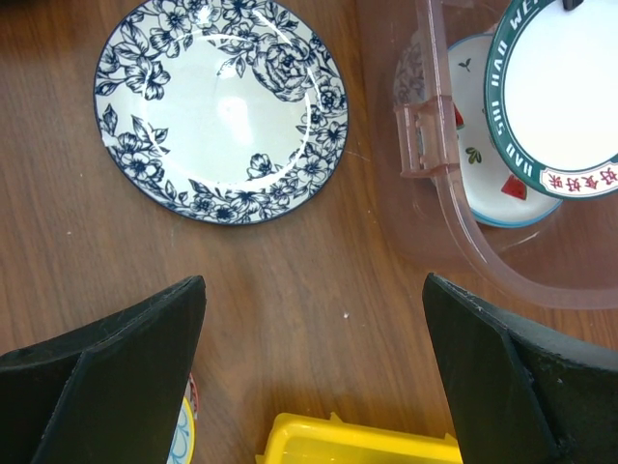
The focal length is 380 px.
The camera sees point (3,179) at a depth of 30cm.
Out of point (126,258) and point (421,72), closest to the camera is point (421,72).
The camera's distance to point (322,122) is greater than its distance to point (91,239) by 5cm.
The vector from point (18,279) to point (421,72) has a length of 34cm.
